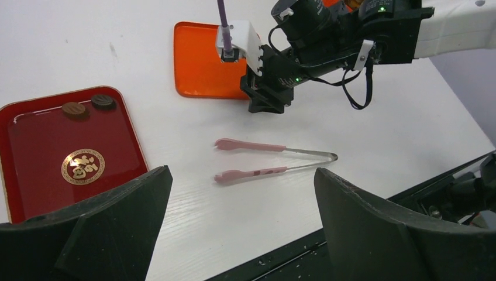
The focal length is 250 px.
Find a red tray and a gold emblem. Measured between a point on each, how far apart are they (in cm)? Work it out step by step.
Red tray: at (48, 141), depth ≈ 36.8 cm
Gold emblem: at (83, 165), depth ≈ 36.8 cm
Difference in the image plane ≈ 6.1 cm
Depth difference = 36.8 - 36.8 = 0.0 cm
Straight-line distance = √(difference in the image plane² + depth difference²) = √(6.1² + 0.0²) = 6.1 cm
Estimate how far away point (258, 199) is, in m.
0.42
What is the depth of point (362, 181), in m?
0.50
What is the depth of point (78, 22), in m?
0.47
